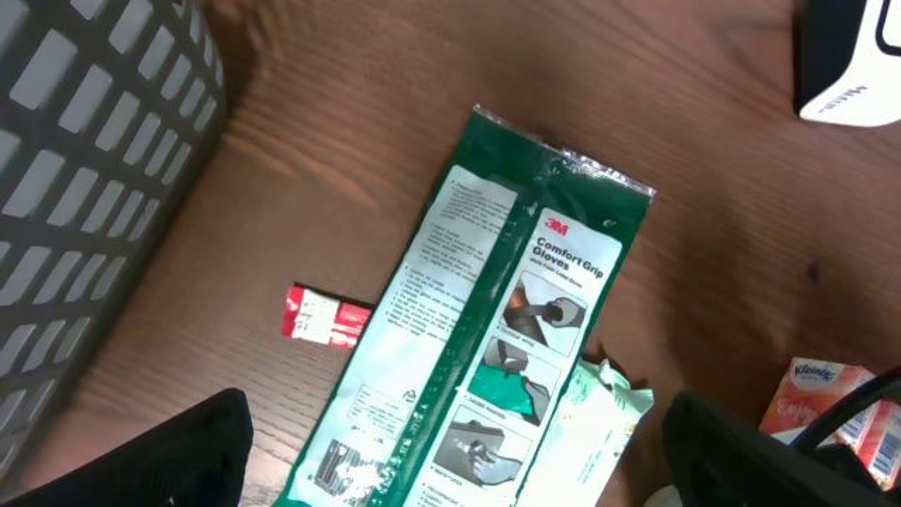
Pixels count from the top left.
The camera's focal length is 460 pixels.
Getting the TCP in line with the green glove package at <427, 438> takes 2 cm to the left and 16 cm down.
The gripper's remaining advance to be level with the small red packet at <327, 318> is 18 cm.
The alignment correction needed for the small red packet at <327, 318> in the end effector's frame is 8 cm to the left and 10 cm down.
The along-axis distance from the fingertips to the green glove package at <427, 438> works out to 13 cm.
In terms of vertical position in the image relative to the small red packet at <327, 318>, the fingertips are further down.
